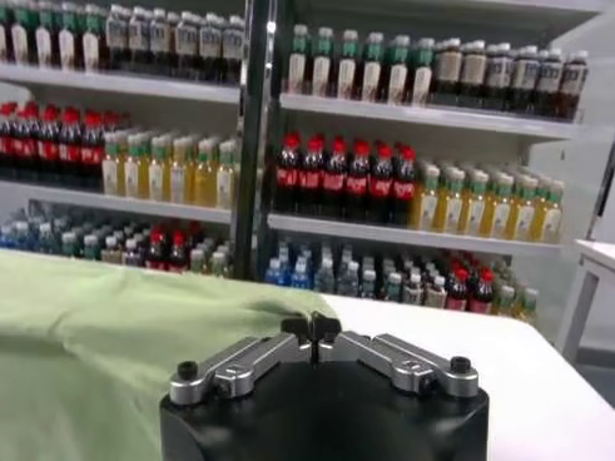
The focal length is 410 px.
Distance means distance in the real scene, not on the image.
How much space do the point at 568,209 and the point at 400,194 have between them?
49.7 centimetres

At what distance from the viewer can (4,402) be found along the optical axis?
0.965 ft

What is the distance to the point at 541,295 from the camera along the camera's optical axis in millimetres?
1337

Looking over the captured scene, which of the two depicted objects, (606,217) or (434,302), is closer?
(434,302)

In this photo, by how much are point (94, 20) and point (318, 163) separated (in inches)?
31.50

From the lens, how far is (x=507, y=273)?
1.408 metres

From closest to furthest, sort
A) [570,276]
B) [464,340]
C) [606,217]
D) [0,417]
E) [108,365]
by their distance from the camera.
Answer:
1. [0,417]
2. [108,365]
3. [464,340]
4. [570,276]
5. [606,217]

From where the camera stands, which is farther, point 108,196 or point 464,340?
point 108,196

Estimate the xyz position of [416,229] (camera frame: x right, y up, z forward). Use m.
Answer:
(0.333, 0.002, 1.261)

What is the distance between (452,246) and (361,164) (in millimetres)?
370

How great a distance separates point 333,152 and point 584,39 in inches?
32.41

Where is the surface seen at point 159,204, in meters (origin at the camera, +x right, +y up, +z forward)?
(-0.456, 0.079, 1.256)

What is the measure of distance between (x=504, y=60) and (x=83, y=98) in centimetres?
143.8

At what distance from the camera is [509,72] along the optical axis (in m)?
1.191

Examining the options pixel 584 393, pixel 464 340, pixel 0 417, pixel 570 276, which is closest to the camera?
pixel 0 417

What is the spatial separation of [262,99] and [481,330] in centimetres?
85.2

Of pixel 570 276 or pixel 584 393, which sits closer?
pixel 584 393

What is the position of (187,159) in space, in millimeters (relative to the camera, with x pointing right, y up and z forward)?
(-377, 221, 1279)

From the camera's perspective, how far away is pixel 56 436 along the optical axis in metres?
0.271

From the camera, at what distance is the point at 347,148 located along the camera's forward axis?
1.443 metres

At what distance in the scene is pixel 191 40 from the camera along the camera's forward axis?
47.91 inches

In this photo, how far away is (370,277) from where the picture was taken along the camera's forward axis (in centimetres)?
128.7

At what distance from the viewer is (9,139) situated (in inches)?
49.68
